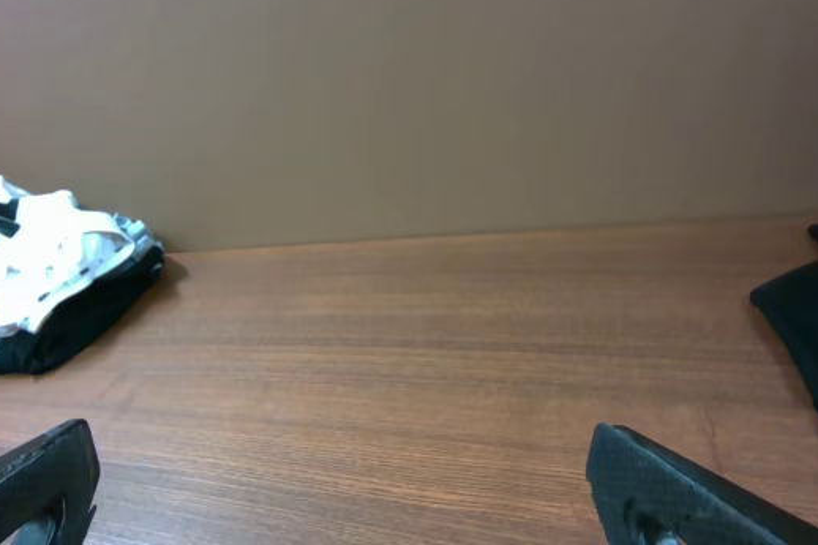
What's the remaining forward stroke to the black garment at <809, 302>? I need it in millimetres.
That'd be 260 millimetres.

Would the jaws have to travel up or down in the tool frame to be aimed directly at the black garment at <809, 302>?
Go down.

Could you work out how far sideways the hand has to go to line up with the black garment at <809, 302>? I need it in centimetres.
33.7 centimetres to the right, roughly.

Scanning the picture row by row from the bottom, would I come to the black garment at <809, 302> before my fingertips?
No.

